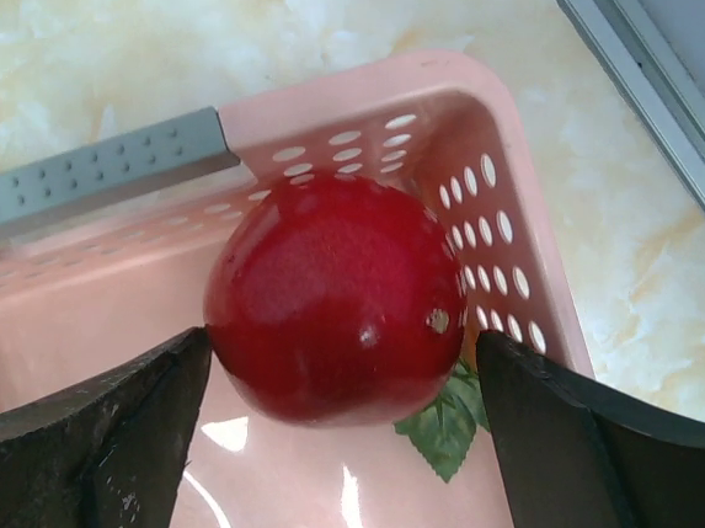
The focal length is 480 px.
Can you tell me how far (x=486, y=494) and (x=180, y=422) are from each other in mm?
130

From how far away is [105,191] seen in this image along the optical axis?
11.3 cm

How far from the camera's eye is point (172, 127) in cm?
11.0

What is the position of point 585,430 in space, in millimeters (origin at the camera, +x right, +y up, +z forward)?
(40, -29, 82)

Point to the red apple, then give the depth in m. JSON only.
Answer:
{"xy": [334, 302], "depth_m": 0.118}

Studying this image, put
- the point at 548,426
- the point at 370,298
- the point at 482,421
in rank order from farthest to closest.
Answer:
the point at 482,421, the point at 370,298, the point at 548,426

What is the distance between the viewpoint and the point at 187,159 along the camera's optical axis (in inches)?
4.36

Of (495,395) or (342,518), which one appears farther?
(342,518)

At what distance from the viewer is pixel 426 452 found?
0.616 ft

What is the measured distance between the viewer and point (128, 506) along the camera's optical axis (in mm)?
93

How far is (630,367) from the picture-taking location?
19.3 cm

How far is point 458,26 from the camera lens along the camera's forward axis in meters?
0.20

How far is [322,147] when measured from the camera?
0.13 m

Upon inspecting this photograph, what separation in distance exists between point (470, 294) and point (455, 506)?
8.8 cm

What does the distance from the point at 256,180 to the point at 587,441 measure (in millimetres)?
104

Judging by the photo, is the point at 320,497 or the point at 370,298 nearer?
the point at 370,298

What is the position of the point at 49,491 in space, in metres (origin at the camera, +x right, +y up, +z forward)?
(-0.044, -0.033, 0.069)

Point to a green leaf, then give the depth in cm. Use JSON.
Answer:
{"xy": [437, 428], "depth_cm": 18.5}

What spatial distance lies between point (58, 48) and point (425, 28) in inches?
5.86
